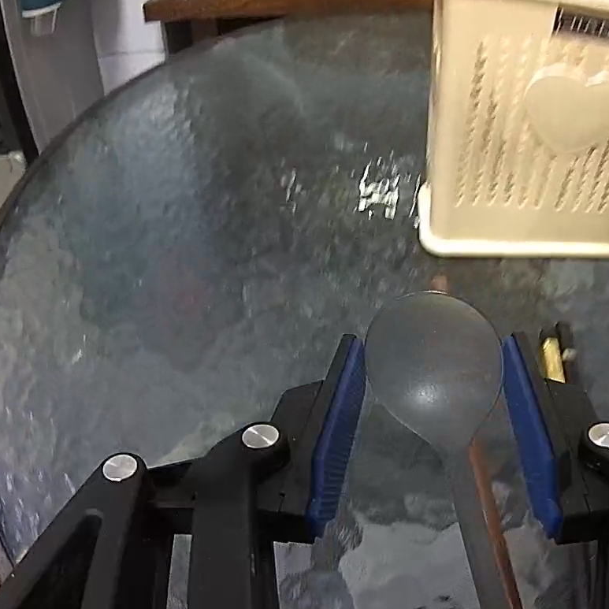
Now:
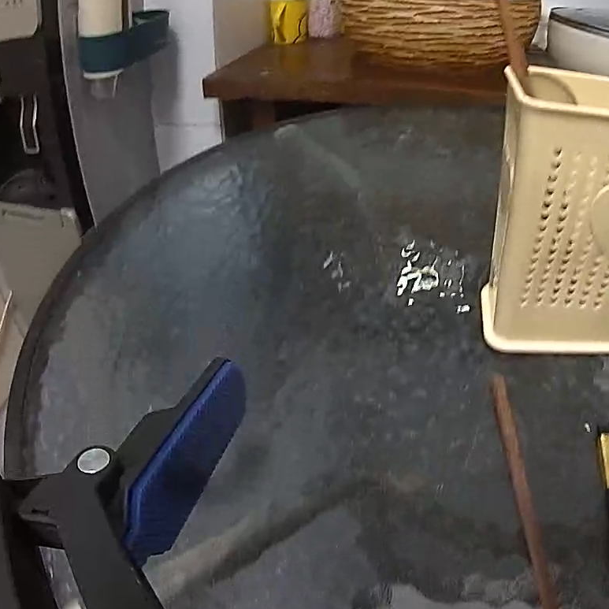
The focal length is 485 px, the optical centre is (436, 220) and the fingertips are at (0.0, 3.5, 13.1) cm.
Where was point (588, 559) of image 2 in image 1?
[535, 478]
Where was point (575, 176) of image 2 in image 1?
[505, 61]
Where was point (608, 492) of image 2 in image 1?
[555, 403]
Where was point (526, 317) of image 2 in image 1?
[463, 217]
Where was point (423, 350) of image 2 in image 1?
[356, 256]
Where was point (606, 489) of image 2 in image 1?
[552, 400]
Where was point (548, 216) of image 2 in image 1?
[479, 104]
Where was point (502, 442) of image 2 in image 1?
[440, 349]
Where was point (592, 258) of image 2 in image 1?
[529, 150]
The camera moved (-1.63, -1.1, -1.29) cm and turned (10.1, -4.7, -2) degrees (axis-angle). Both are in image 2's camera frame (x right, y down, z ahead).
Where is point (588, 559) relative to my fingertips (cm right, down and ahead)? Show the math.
Same point in image 1: (535, 478)
Lens distortion: too large to triangulate
Depth by eye ≈ 17.4 cm
Right of the camera ≈ 7.0 cm
Down from the camera ≈ 15.6 cm
From the fingertips = (right, down, depth) − fingertips = (7.0, 15.6, 17.4) − (0.0, 3.5, 13.1) = (7.0, 12.1, 4.3) cm
If I closed now, would that point be between the fingertips? no
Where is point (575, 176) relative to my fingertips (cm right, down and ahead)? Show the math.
Same point in image 1: (505, 61)
Lens distortion: small
Without the rotation = (505, 61) rotated by (-10.1, 4.7, 2) degrees = (547, 153)
Shift in x = 547 − 575 = -28 px
Pixels from centre = 547 − 436 = 111 px
Depth = (focal length × move right − pixels from centre × move ahead) / shift = (485 × (-1.63) − 111 × (-1.29)) / (-28) = (-790.55 − (-143.19)) / (-28) = -647.36 / (-28) = 23.1 cm
Right of the camera ≈ 6.8 cm
Down from the camera ≈ -2.1 cm
From the fingertips = (right, down, depth) − fingertips = (6.8, -2.1, 23.1) − (0.0, 3.5, 13.1) = (6.8, -5.6, 10.0) cm
If I closed now, would that point be between the fingertips? no
